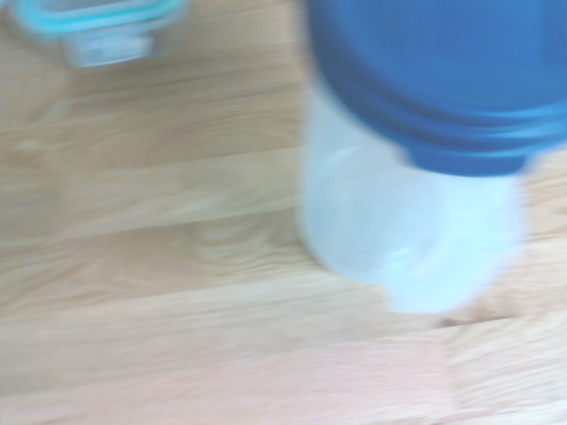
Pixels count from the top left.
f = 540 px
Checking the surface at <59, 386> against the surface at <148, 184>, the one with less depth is the surface at <59, 386>.
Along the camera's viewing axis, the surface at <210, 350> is 36 centimetres out.
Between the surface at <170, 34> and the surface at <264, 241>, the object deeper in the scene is the surface at <170, 34>.
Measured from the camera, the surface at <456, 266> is 38 centimetres away.
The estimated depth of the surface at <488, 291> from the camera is 38 centimetres.
